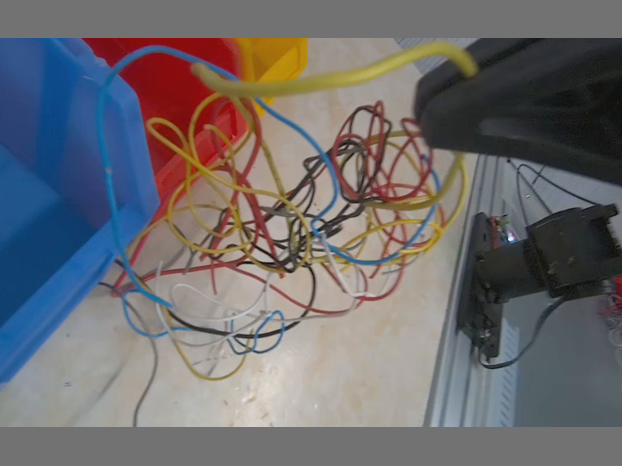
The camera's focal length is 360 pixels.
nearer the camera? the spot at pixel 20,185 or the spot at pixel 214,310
the spot at pixel 20,185
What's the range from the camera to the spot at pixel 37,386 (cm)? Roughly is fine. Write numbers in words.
eighteen centimetres
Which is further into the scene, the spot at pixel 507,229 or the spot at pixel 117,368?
the spot at pixel 507,229
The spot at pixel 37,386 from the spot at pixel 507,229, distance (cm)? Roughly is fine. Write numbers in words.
sixty centimetres
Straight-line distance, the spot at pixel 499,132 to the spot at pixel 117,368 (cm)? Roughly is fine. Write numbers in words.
twenty-two centimetres
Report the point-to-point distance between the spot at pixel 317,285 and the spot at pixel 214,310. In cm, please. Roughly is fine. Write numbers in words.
eleven centimetres
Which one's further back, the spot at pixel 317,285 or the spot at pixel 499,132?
the spot at pixel 317,285
